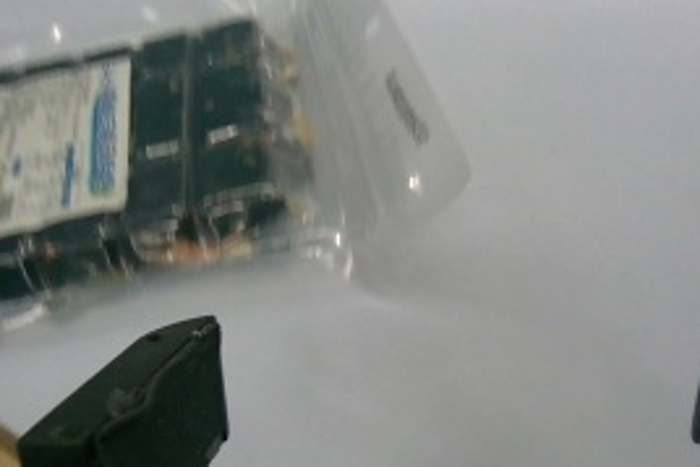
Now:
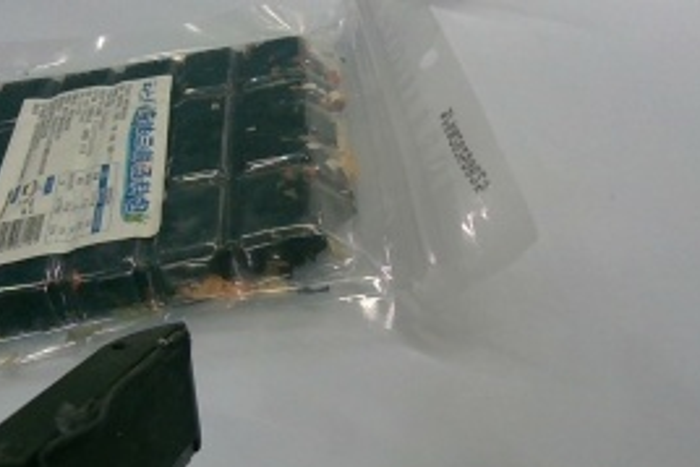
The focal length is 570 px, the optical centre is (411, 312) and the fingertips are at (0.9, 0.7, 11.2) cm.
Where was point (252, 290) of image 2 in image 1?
[217, 252]
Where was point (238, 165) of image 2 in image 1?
[199, 139]
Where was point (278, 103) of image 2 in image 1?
[234, 81]
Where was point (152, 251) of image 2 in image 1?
[121, 222]
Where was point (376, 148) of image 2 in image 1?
[329, 116]
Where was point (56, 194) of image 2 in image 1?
[24, 175]
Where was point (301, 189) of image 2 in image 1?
[259, 157]
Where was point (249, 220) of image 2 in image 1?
[211, 188]
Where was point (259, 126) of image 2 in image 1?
[217, 103]
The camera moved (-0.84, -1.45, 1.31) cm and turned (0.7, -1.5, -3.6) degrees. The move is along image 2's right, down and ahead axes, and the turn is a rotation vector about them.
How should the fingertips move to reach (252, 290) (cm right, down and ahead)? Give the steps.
In image 1: (217, 252)
Lens distortion: small
Without the rotation = (217, 252) rotated by (-0.7, 1.5, 3.6) degrees = (238, 248)
Disparity in y = 248 - 290 = -42 px
Pixels from centre = 248 - 312 = -64 px
Depth = (focal length * move down - pixels from centre * move ahead) / disparity = (570 * (-1.45) - (-64) * 1.31) / (-42) = (-826.5 - (-83.84)) / (-42) = -742.66 / (-42) = 17.7 cm
Right of the camera = (x - centre x) * depth / focal length = (252 - 411) * 17.7 / 570 = -4.9 cm
Down from the camera = (y - centre y) * depth / focal length = (290 - 312) * 17.7 / 570 = -0.7 cm
Offset = (right, down, depth) - fingertips = (-4.9, -0.7, 17.7) - (0.9, 0.7, 11.2) = (-5.8, -1.4, 6.5) cm
If I closed now, would that point be between the fingertips? no
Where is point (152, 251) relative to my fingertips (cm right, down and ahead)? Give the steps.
In image 1: (121, 222)
Lens distortion: small
Without the rotation = (121, 222) rotated by (-0.7, 1.5, 3.6) degrees = (146, 213)
Disparity in y = 213 - 251 = -38 px
Pixels from centre = 213 - 312 = -99 px
Depth = (focal length * move down - pixels from centre * move ahead) / disparity = (570 * (-1.45) - (-99) * 1.31) / (-38) = (-826.5 - (-129.69)) / (-38) = -696.81 / (-38) = 18.3 cm
Right of the camera = (x - centre x) * depth / focal length = (152 - 411) * 18.3 / 570 = -8.3 cm
Down from the camera = (y - centre y) * depth / focal length = (251 - 312) * 18.3 / 570 = -2.0 cm
Offset = (right, down, depth) - fingertips = (-8.3, -2.0, 18.3) - (0.9, 0.7, 11.2) = (-9.2, -2.7, 7.1) cm
If I closed now, would that point be between the fingertips? no
